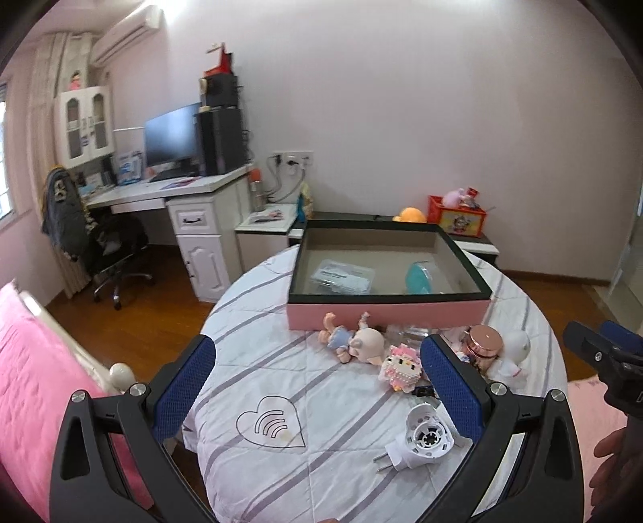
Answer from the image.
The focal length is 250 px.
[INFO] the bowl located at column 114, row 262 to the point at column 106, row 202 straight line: can't see any bowl
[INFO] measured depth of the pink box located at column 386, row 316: 30.1 cm
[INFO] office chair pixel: column 109, row 250
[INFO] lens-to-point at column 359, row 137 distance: 130.0 cm
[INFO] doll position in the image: column 354, row 342
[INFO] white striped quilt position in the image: column 281, row 382
